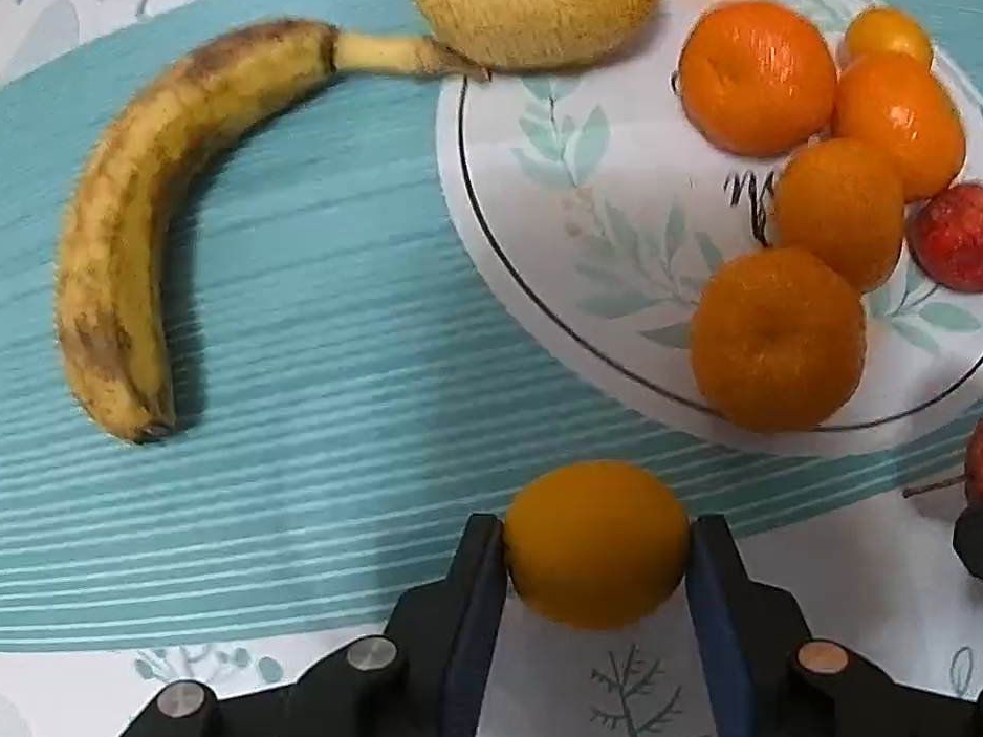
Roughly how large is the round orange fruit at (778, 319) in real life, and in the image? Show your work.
Real size ≈ 4.0 cm
Opposite edges: (778, 247), (778, 431)
Apparent size = 431 - 247 = 184 px
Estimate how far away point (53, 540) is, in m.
0.128
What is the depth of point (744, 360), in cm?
13.0
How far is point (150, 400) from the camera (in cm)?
12.5
